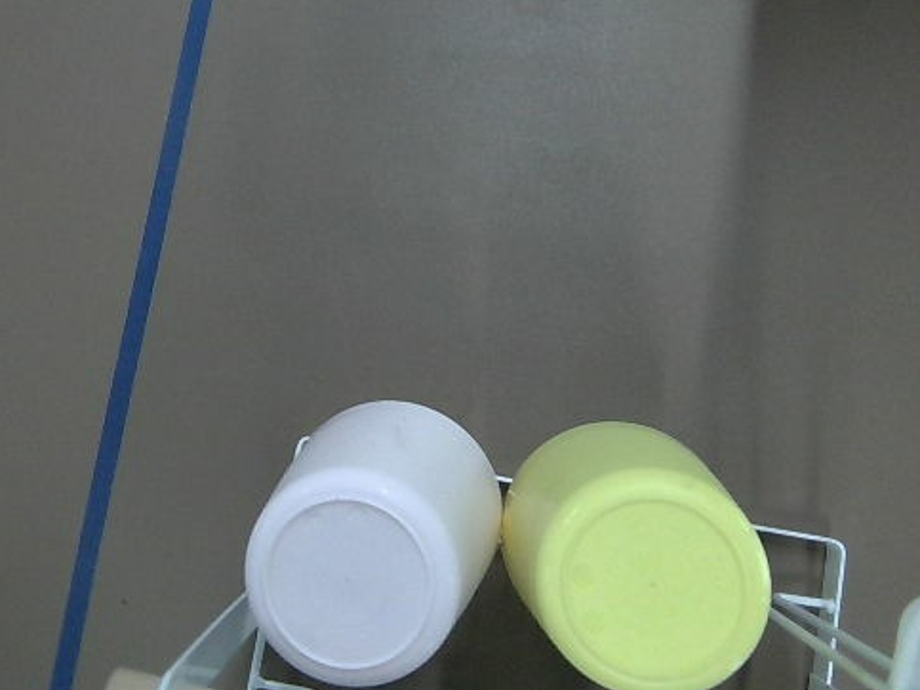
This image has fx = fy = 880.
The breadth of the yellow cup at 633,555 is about 0.057 metres.
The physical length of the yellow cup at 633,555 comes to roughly 0.084 metres.
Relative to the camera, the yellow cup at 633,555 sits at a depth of 0.221 metres.
